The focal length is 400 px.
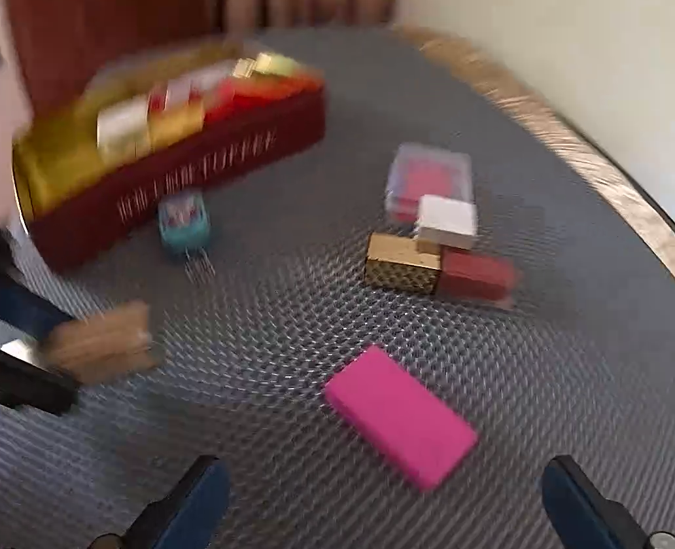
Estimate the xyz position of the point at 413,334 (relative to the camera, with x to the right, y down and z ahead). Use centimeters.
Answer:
(3.6, 2.8, 18.6)

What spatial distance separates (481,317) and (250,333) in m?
0.114

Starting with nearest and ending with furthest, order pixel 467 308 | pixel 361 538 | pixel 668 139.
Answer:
pixel 361 538, pixel 467 308, pixel 668 139

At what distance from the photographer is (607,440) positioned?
14.6 centimetres

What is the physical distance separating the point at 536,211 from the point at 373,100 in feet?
0.611

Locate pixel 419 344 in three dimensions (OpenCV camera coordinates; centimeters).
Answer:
(3.8, 3.2, 18.2)

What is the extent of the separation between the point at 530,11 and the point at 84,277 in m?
0.573

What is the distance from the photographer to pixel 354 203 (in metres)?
0.251

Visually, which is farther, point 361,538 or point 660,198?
point 660,198

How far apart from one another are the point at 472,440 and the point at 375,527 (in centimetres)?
5.3

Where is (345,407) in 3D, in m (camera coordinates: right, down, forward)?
(0.003, 0.054, 0.157)

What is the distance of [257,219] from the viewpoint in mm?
239

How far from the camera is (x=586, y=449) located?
0.144m

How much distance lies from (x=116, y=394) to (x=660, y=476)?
26.7 cm

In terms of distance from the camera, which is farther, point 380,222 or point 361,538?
point 380,222

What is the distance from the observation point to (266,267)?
0.213 meters

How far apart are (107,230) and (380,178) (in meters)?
0.183

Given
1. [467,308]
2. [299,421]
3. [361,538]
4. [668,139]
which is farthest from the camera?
[668,139]

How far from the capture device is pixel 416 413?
15.4cm

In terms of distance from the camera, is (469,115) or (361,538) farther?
(469,115)

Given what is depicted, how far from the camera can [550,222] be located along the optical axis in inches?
9.91

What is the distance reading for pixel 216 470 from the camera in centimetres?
8.9

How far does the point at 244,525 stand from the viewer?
0.126 meters
